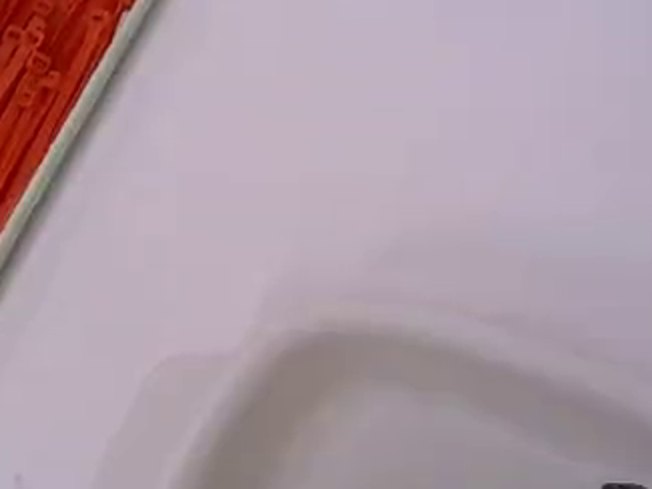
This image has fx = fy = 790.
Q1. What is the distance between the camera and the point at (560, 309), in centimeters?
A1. approx. 27.1 cm

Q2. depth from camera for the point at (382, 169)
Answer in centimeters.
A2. approx. 30.1 cm

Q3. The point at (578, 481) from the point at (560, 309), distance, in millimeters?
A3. approx. 55 mm

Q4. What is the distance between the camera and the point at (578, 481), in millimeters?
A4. approx. 248 mm

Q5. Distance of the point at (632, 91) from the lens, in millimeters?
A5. approx. 295 mm

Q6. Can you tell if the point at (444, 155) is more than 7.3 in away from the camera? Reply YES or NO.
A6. YES

